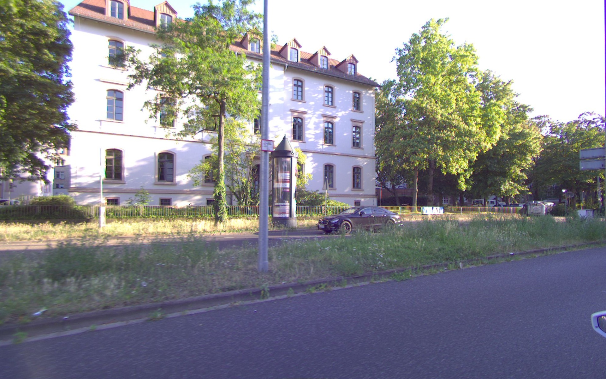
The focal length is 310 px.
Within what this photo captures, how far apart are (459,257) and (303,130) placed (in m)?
24.0

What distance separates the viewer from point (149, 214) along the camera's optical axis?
19434mm

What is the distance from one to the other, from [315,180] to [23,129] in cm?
2134

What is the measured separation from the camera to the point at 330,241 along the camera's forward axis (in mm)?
7567

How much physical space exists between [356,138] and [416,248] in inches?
1150

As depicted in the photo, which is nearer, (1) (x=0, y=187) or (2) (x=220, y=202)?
(2) (x=220, y=202)

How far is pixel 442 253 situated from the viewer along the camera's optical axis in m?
7.07

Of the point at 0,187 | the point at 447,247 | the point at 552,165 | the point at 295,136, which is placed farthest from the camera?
the point at 0,187

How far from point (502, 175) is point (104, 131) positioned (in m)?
38.4

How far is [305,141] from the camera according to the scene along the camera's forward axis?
29.8 meters

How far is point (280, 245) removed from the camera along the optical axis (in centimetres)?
776

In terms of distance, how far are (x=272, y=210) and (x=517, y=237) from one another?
12.6 m

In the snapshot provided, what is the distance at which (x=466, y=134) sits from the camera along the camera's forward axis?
26344mm

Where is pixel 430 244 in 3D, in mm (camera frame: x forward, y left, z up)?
(7449, -3003, -1219)

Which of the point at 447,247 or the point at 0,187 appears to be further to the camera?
the point at 0,187

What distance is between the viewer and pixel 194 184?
24957 millimetres

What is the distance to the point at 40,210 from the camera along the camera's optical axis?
1728 cm

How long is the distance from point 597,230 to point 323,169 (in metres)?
22.1

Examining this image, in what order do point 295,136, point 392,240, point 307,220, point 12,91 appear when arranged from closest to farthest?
point 392,240, point 12,91, point 307,220, point 295,136

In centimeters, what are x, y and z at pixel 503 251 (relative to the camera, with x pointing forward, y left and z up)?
(806, -514, -148)

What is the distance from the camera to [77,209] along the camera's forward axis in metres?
18.1

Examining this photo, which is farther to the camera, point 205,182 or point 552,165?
point 552,165

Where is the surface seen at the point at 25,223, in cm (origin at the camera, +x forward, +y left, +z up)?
(1475, 1329, -142)
